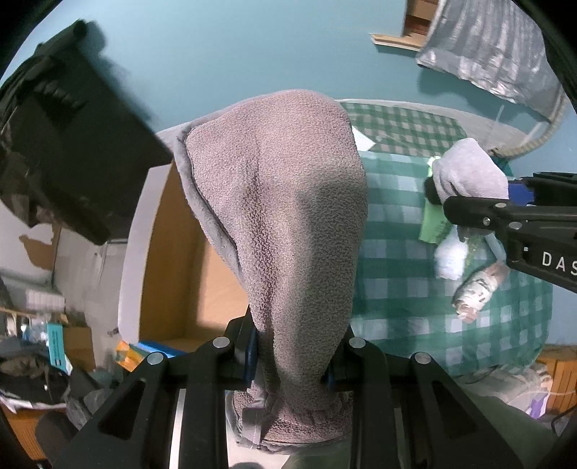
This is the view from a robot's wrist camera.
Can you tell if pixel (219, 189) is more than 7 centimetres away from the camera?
yes
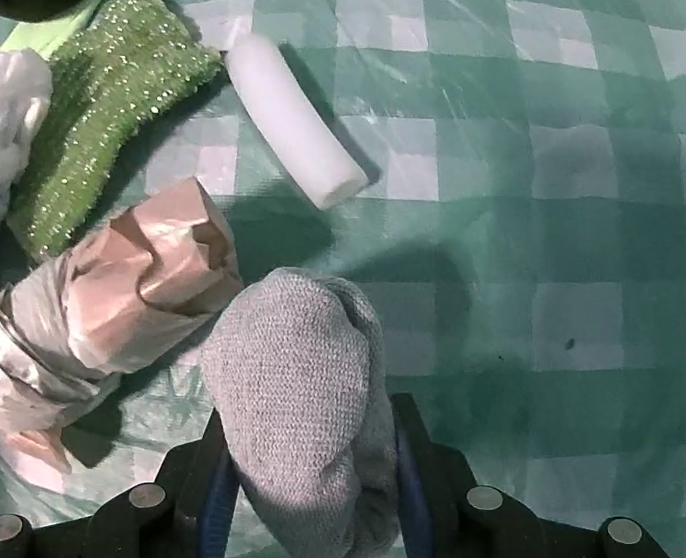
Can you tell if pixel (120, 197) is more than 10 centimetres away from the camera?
yes
